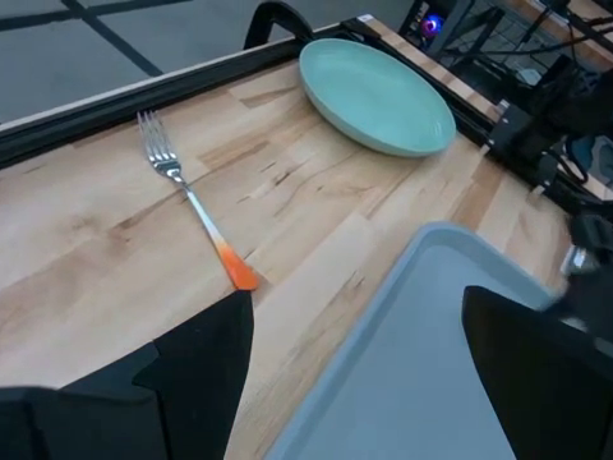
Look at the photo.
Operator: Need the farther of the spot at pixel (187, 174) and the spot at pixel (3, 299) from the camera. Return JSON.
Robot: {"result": "spot at pixel (187, 174)"}
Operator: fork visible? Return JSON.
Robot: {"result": true}
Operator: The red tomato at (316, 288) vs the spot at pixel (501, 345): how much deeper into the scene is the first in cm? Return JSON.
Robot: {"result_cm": null}
